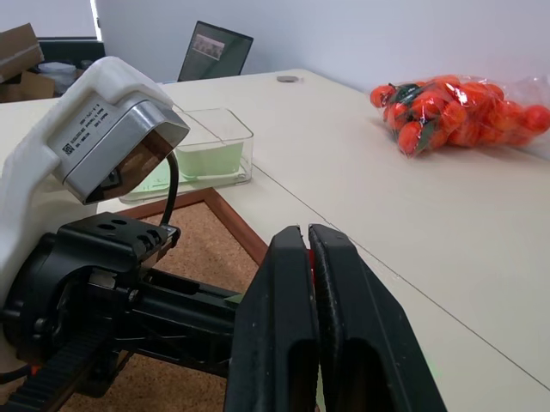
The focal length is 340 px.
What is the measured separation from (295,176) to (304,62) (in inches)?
21.78

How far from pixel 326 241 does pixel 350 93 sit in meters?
0.695

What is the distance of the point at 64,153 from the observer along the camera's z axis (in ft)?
0.347

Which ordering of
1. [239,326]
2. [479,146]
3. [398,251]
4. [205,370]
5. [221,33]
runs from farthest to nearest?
[221,33] → [479,146] → [398,251] → [205,370] → [239,326]

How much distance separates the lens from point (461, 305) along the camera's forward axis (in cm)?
25.7

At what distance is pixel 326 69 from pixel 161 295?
79.2 cm

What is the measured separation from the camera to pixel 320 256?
0.077m

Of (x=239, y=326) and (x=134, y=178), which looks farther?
(x=134, y=178)

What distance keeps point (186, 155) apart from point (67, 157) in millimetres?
236

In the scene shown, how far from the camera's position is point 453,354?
222 millimetres

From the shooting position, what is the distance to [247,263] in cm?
26.2

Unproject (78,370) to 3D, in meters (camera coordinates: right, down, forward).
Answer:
(-0.054, 0.046, 0.094)

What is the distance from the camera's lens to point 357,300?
6.4cm

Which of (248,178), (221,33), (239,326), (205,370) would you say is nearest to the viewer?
(239,326)

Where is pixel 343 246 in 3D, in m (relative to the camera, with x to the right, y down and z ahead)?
(0.017, 0.009, 0.079)

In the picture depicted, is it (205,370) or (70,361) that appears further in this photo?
(205,370)

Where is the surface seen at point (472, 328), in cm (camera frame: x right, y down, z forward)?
(14.4, 8.7, 24.0)

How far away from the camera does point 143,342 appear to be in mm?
114

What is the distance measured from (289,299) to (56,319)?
8.3 centimetres

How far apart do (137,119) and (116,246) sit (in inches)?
1.64

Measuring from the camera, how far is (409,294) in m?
0.263

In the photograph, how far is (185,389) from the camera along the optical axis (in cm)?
17.9
